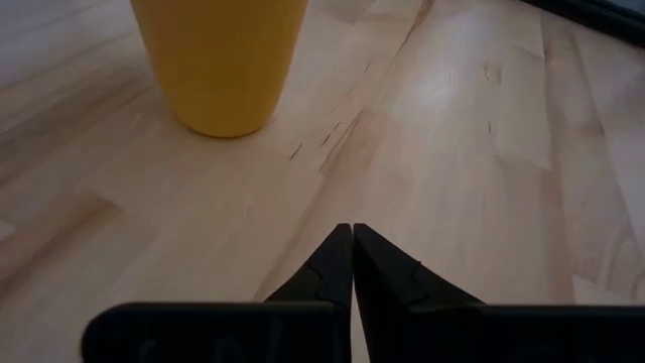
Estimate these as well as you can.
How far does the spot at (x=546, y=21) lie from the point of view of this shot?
41.8 cm
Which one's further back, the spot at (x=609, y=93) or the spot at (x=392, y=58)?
The spot at (x=609, y=93)
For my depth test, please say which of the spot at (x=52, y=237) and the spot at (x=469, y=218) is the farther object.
The spot at (x=469, y=218)
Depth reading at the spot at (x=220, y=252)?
13.8 cm
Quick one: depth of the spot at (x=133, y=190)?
14.7 cm
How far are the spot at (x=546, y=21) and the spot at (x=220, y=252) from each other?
49.6 cm
